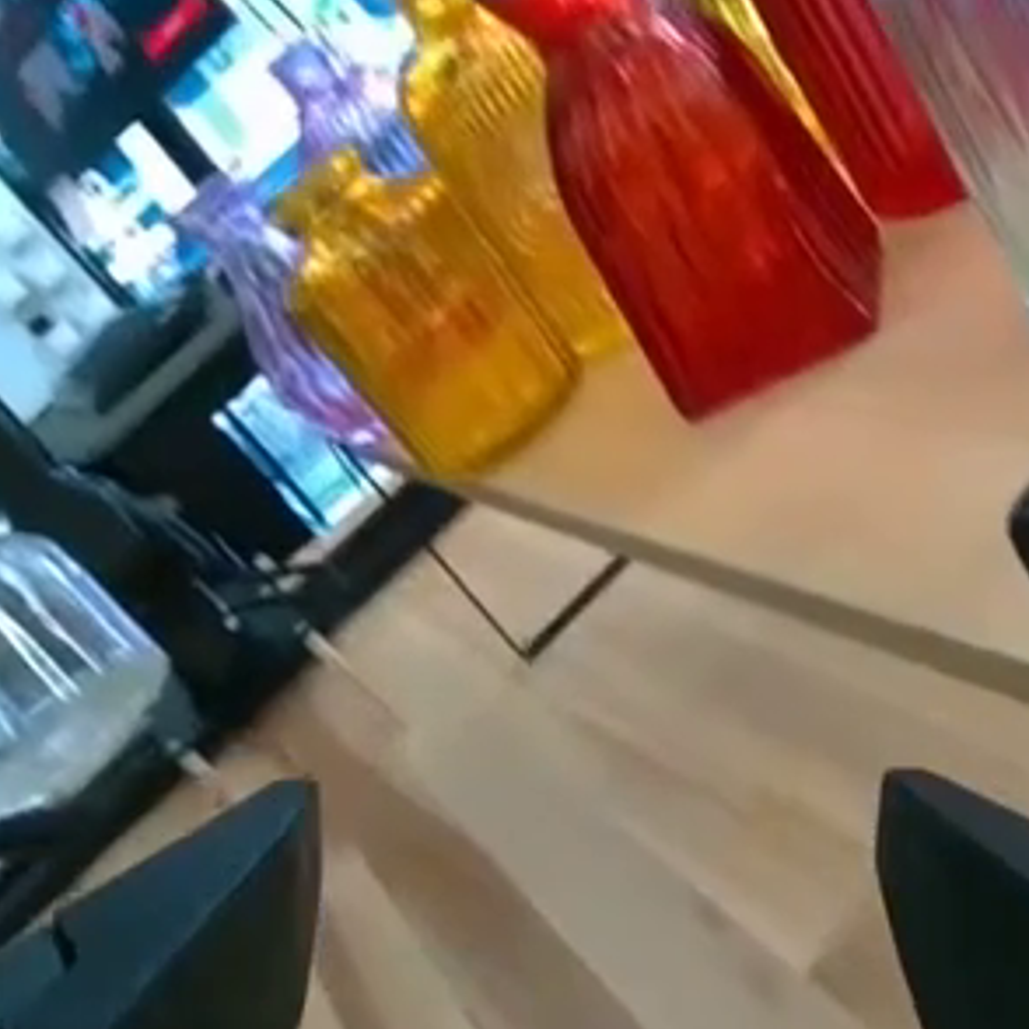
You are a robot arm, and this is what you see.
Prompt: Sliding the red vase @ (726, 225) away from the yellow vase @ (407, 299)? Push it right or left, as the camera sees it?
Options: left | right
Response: right

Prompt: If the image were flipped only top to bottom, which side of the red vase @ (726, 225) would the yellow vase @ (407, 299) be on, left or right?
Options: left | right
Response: left

